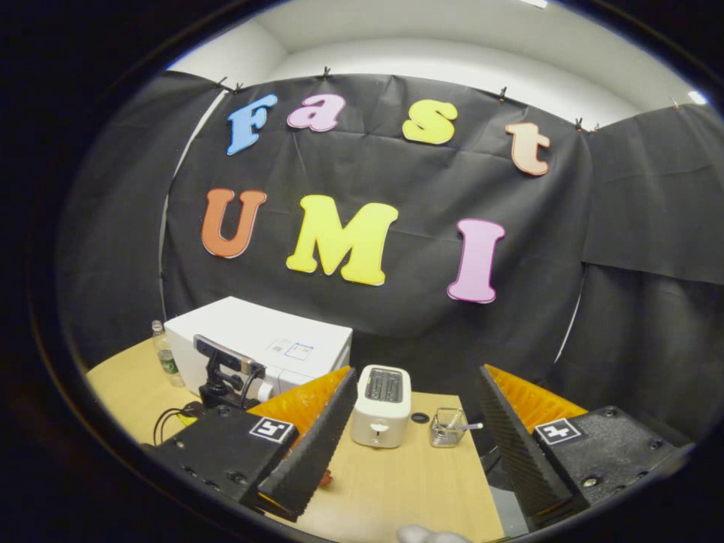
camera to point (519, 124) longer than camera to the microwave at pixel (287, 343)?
Yes.
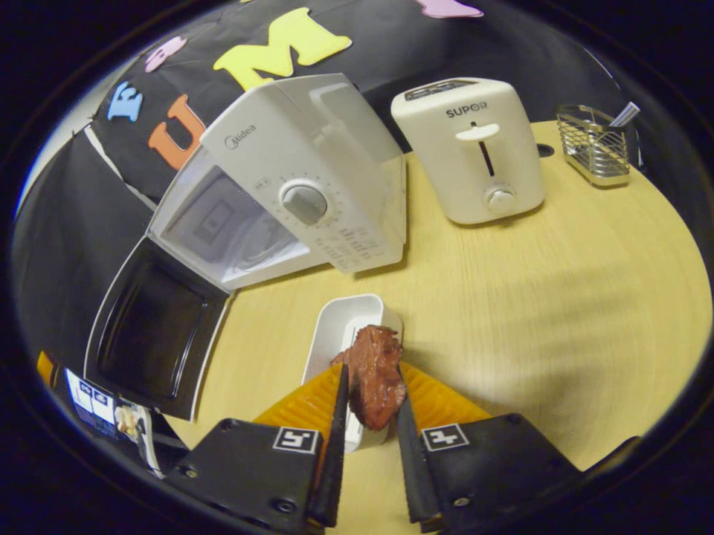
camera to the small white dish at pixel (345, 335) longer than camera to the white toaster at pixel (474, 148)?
Yes.
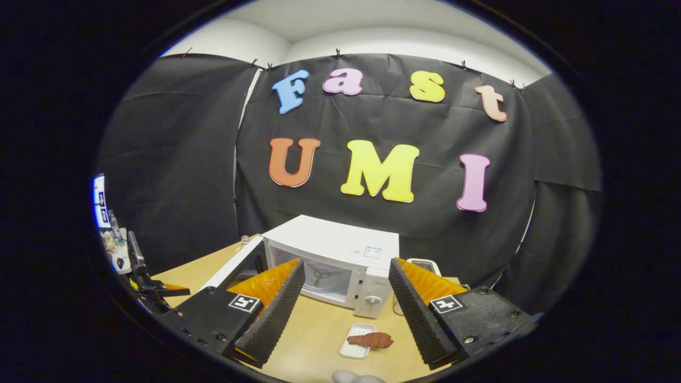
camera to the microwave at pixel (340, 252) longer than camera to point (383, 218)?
No.
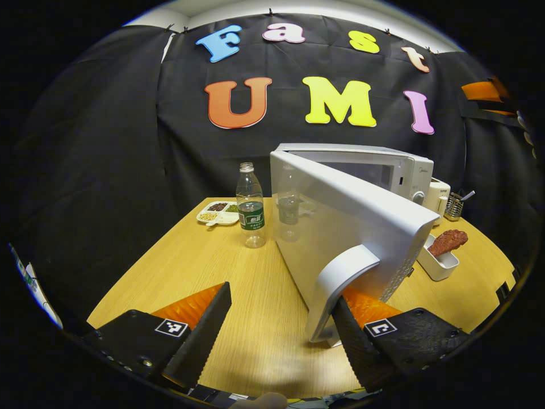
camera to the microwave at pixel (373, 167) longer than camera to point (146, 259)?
Yes.
